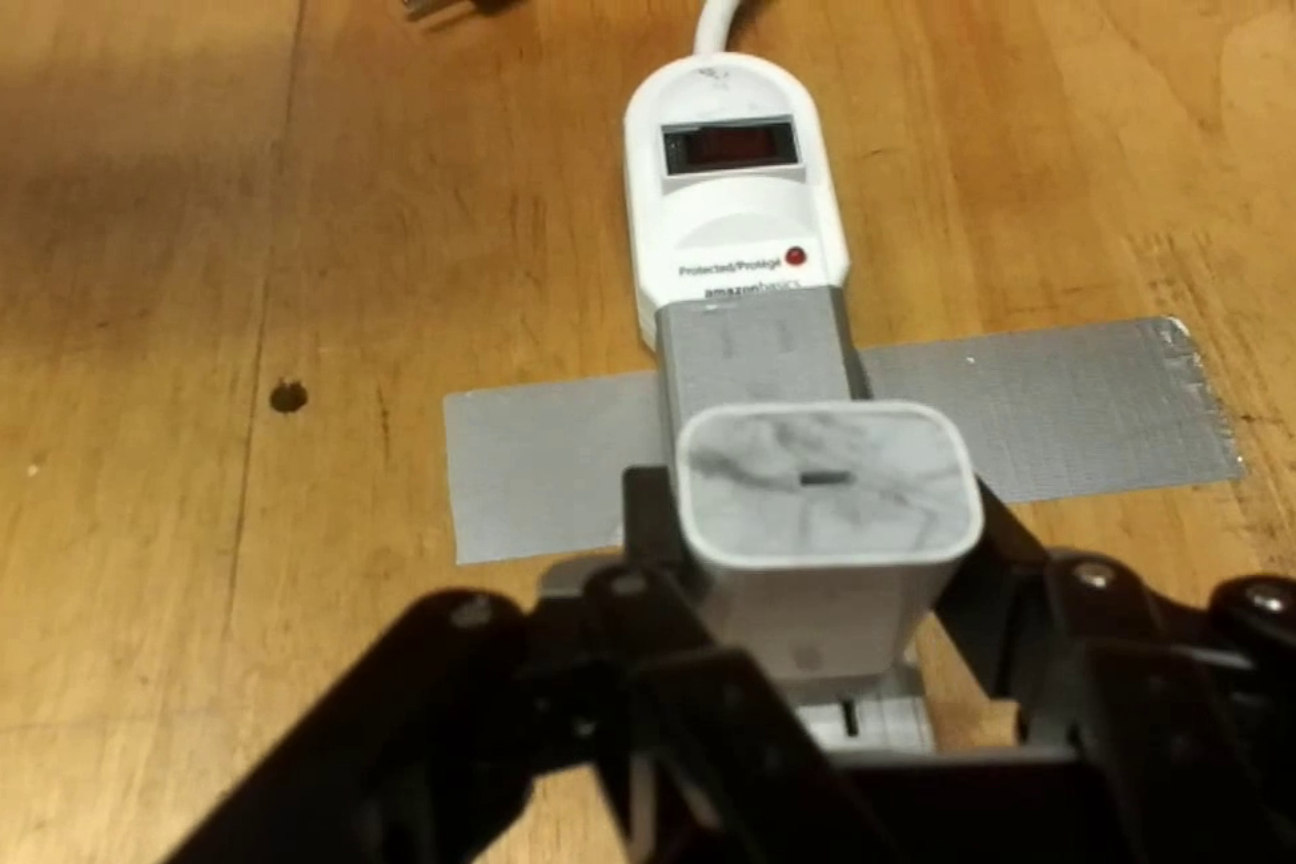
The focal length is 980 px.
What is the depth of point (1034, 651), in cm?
12.9
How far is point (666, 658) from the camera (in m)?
0.102
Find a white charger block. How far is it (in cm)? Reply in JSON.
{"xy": [827, 487], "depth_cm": 14.1}
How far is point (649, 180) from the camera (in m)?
0.239
